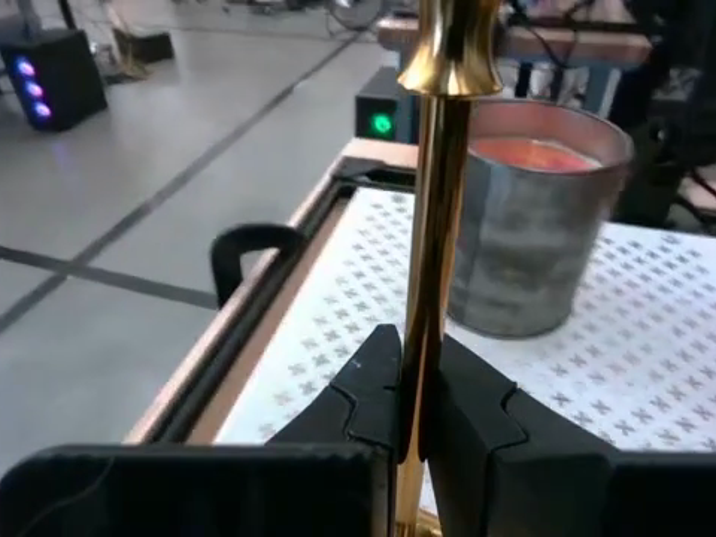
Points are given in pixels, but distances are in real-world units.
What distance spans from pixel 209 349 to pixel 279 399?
236 millimetres

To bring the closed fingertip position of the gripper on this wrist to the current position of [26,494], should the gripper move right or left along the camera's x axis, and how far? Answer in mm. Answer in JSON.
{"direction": "left", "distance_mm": 36}

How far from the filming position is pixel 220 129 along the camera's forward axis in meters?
3.234

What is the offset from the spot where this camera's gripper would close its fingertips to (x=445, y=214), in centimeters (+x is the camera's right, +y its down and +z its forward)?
(0.2, -2.8, -3.5)

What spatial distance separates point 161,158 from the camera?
288.9cm

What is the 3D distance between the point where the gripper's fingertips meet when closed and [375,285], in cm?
15.7

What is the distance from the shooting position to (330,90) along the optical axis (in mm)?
3812

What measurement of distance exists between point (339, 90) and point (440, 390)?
3.996 metres

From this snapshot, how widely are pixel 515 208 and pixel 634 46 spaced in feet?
4.425

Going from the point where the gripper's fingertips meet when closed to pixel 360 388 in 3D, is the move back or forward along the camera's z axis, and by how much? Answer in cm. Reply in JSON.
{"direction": "back", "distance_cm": 3.5}

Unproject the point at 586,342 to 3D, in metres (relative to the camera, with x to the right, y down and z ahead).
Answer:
(0.114, 0.037, 0.237)

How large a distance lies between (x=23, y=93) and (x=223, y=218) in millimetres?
1940

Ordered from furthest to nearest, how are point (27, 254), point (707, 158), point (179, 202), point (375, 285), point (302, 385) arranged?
point (179, 202)
point (27, 254)
point (707, 158)
point (375, 285)
point (302, 385)

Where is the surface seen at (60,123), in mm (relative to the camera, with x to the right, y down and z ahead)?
(-1994, -974, 3240)

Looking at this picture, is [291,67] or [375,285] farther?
[291,67]

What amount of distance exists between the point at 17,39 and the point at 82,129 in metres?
0.642

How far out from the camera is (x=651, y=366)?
0.225m

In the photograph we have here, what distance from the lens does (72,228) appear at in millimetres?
2292

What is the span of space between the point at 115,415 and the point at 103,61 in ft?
12.228

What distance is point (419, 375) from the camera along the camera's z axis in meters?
0.085

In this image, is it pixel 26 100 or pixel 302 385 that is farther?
pixel 26 100

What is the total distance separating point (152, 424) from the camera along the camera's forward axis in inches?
14.09

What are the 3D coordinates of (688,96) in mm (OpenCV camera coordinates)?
(321, -167, 463)

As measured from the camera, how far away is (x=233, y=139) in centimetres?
310.1

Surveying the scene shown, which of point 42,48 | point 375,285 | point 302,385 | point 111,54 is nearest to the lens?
point 302,385

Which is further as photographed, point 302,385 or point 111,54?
point 111,54

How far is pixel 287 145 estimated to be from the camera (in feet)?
9.888
